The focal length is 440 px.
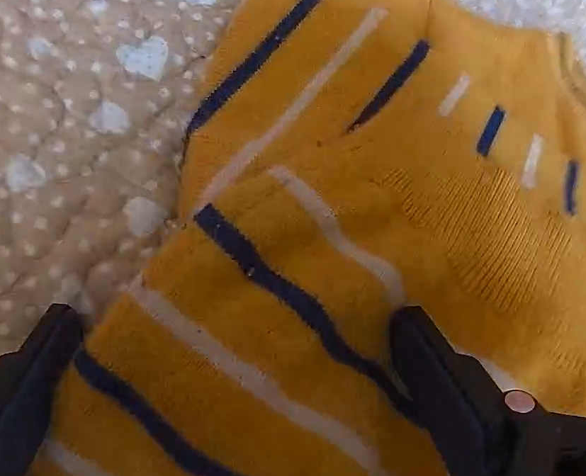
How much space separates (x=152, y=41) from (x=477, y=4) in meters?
0.17

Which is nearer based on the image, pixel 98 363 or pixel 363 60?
pixel 98 363

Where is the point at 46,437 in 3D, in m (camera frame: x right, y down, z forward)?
(-0.055, 0.049, 0.083)

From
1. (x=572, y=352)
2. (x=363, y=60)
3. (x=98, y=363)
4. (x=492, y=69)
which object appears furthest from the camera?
(x=492, y=69)

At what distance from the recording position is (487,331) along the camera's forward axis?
0.358ft

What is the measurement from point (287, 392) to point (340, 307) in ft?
0.08

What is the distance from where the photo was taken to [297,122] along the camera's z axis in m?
0.12

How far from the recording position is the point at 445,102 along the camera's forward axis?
0.460ft

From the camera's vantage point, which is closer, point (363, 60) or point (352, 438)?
point (352, 438)

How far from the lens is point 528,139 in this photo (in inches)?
5.94

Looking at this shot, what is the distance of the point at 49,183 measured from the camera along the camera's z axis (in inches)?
4.47

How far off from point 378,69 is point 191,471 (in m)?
0.13

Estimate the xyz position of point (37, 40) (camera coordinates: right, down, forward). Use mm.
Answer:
(-88, -68, 121)

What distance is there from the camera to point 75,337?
94mm

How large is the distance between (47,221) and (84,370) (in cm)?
4.7

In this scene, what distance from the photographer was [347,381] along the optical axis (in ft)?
0.33

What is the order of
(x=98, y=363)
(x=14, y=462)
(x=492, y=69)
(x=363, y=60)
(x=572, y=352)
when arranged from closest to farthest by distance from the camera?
(x=14, y=462) < (x=98, y=363) < (x=572, y=352) < (x=363, y=60) < (x=492, y=69)

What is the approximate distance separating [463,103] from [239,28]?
0.08 meters

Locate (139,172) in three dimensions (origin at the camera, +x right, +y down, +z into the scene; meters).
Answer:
(-0.046, -0.019, 0.124)

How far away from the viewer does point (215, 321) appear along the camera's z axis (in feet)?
0.32

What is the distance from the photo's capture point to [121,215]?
11.9cm

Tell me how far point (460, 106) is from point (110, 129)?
0.393 feet

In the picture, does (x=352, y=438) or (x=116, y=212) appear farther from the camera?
(x=116, y=212)
